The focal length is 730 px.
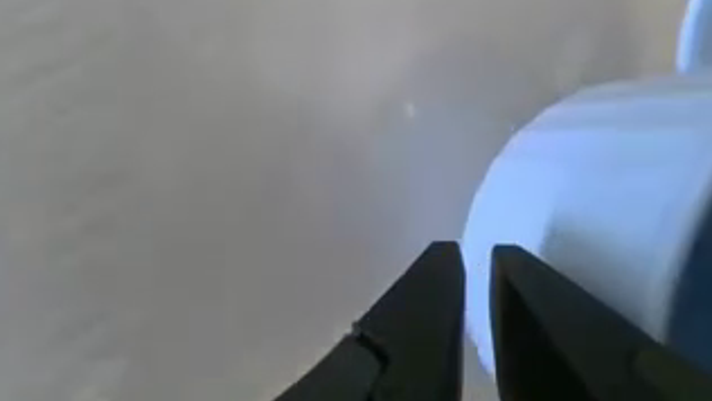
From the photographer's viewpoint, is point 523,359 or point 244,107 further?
point 244,107

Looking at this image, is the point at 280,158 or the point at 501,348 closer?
the point at 501,348

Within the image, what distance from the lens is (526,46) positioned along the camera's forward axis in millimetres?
213

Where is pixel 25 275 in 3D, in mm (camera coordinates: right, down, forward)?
(-82, 18, 191)

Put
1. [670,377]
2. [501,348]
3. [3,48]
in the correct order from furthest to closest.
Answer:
[3,48] > [501,348] > [670,377]

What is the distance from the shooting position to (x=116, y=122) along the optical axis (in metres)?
0.193

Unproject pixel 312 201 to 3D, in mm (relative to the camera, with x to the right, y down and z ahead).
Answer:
(-12, 0, 203)

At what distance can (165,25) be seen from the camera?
19.4cm

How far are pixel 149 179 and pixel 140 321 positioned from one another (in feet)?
0.121

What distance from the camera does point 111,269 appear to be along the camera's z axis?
195mm

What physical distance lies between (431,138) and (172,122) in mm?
71

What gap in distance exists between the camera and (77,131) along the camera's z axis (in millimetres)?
192

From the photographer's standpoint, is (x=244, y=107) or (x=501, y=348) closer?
(x=501, y=348)

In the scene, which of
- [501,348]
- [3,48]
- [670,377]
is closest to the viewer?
[670,377]

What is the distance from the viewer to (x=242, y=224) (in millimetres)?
200

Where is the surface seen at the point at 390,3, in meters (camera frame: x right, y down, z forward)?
(0.010, -0.056, 0.205)

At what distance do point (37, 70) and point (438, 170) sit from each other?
0.109 meters

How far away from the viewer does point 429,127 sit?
8.20 inches

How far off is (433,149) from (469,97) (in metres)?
0.019

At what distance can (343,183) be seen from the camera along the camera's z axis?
20.5 centimetres

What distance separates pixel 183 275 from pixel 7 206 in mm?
46

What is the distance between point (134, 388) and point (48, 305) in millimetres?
30

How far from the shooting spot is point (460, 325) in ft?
0.264
